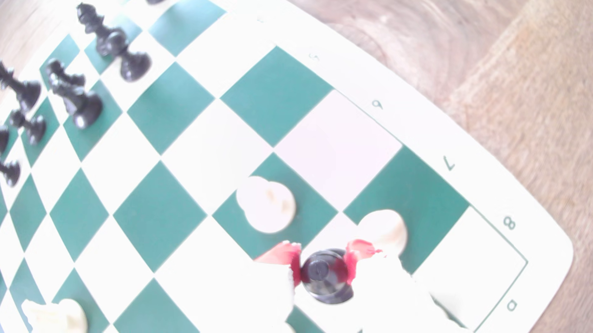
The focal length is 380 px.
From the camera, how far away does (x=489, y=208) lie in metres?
0.136

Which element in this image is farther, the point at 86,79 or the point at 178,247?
the point at 86,79

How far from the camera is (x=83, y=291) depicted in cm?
14.5

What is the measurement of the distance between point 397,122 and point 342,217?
1.76 inches

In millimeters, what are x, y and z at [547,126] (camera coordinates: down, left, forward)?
(-22, -110, 143)

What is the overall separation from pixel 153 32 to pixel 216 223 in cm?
11.7

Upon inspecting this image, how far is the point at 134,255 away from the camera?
148 millimetres

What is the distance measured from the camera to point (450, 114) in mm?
150

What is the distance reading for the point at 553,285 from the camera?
4.84 inches

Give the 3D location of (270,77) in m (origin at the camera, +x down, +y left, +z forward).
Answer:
(-0.043, 0.018, 0.164)

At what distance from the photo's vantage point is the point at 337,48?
0.539 ft

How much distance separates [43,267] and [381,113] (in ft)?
0.633

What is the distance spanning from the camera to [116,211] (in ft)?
0.508

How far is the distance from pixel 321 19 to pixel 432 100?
0.216 feet

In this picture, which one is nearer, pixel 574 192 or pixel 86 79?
pixel 574 192

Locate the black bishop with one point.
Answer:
[325, 277]

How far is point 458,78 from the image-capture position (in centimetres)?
15.5
